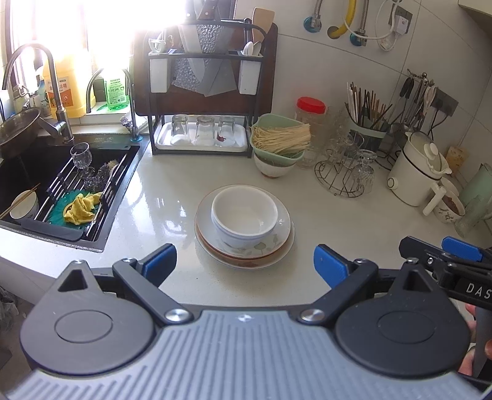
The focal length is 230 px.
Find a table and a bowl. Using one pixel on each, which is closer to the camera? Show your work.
Table: at (338, 221), depth ≈ 54.5 cm
Bowl: at (245, 214), depth ≈ 46.9 cm
Depths: 46.9 < 54.5
Closer: bowl
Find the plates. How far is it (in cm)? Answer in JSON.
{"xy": [279, 246], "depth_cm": 40.5}
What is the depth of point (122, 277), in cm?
7.6
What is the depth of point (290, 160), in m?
0.537
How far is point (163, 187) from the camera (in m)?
0.546
